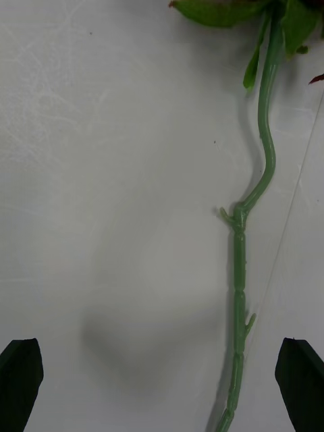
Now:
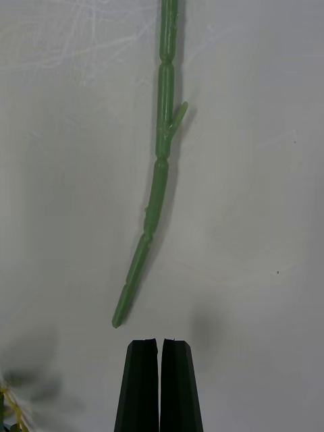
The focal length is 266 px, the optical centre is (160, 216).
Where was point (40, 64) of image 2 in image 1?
out of view
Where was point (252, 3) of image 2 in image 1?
[116, 273]
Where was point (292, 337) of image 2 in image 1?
out of view
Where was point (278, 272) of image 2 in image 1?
out of view
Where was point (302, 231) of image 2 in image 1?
[156, 410]
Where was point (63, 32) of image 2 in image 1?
out of view
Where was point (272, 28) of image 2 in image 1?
[129, 288]
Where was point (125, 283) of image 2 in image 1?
out of view
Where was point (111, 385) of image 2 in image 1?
out of view
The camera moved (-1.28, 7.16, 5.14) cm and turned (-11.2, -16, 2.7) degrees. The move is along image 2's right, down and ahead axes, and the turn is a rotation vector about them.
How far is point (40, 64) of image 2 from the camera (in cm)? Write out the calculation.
In image 1: out of view, so can't triangulate
Depth ~ 10.7 cm
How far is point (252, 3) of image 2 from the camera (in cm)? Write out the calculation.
In image 1: (116, 273)
Lens distortion: small
Corrected for the turn = (116, 273) rotated by (11.2, 16, -2.7) degrees = (193, 220)
Disparity in y = 220 - 3 = 217 px
Pixels from centre = 220 - 216 = 4 px
Depth = (focal length * move down - pixels from centre * move ahead) / disparity = (266 * 7.16 - 4 * 5.14) / 217 = (1904.56 - 20.56) / 217 = 1884 / 217 = 8.7 cm
